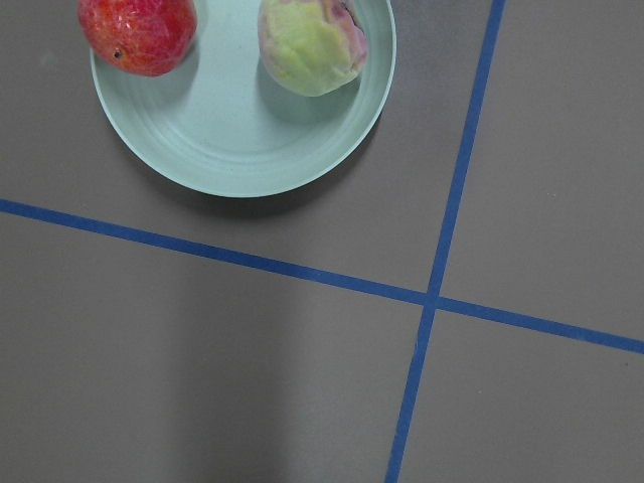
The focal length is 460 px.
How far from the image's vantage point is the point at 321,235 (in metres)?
0.37

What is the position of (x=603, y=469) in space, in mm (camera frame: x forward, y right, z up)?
(373, 227, -186)

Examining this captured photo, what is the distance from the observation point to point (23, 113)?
37.6cm

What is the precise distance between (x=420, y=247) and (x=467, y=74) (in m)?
0.14

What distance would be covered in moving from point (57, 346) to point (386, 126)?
320 mm

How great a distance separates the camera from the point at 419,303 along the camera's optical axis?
0.37m

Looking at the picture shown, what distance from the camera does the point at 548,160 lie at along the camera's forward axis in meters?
0.37

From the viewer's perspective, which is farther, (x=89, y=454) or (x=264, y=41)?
(x=89, y=454)

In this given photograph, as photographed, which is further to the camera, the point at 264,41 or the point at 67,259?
the point at 67,259

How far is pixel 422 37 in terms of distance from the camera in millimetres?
375

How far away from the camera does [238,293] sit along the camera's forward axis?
1.229 ft

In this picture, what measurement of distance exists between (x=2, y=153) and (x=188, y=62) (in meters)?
0.17

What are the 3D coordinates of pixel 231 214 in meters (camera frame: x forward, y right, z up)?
(0.375, -0.073, 0.020)

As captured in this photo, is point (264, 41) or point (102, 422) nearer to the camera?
point (264, 41)

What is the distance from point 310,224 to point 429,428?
19.0 centimetres

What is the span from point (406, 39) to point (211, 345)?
0.29 metres

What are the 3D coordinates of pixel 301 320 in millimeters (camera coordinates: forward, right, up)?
(374, -17, -65)

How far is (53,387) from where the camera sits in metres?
0.38

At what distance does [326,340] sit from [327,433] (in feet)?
0.24

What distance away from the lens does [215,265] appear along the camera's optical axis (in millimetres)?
375

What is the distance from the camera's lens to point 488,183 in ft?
1.23
